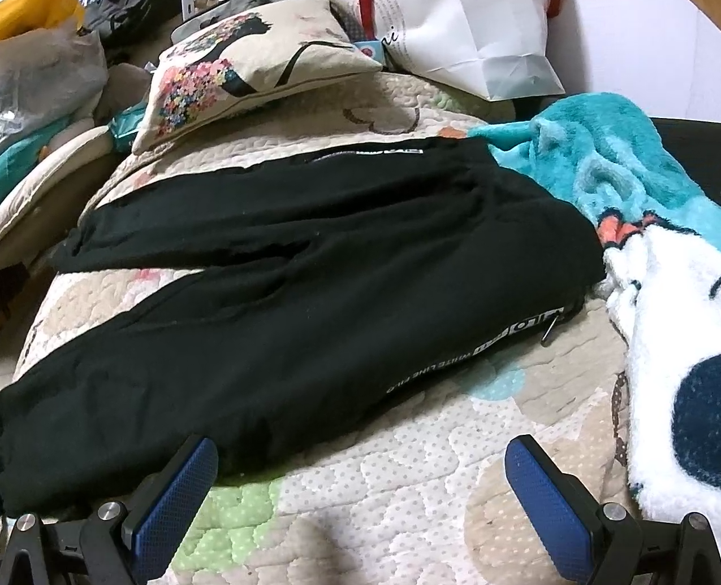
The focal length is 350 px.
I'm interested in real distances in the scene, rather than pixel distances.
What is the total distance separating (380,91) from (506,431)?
0.589m

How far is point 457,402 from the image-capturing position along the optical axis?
0.591ft

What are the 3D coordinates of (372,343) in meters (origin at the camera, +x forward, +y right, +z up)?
(0.182, 0.006, -0.027)

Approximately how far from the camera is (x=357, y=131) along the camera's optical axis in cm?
48.6

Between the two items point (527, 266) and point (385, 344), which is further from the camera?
point (527, 266)

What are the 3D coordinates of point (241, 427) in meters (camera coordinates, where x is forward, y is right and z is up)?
(0.151, -0.058, -0.063)

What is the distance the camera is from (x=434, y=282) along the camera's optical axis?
223mm

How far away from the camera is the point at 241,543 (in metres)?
0.121

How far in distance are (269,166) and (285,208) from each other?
113 millimetres

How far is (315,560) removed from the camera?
0.116 meters

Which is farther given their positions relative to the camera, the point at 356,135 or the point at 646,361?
the point at 356,135

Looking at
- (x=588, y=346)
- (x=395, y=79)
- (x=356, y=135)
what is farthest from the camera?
(x=395, y=79)

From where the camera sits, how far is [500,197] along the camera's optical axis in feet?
0.994

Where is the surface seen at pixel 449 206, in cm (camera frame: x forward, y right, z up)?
(30.6, 8.1, 8.0)

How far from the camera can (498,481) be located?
0.464ft

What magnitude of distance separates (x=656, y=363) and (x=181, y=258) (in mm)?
353

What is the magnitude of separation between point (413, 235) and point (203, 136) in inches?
16.22

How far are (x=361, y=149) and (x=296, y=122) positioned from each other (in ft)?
0.550

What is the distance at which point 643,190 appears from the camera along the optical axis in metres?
0.214

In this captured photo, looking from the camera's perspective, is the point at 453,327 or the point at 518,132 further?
the point at 518,132

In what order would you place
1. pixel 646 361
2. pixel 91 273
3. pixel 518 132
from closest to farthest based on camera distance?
pixel 646 361 → pixel 91 273 → pixel 518 132

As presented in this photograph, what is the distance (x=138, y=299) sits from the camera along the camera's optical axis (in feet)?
0.820

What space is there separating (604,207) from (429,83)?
1.511ft
